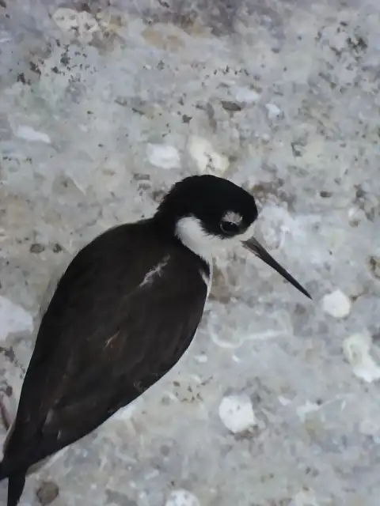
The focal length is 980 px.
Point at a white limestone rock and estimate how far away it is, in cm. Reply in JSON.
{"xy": [207, 156], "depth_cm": 61.7}
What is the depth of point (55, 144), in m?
0.603
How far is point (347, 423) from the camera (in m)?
0.560
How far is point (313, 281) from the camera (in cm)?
59.2
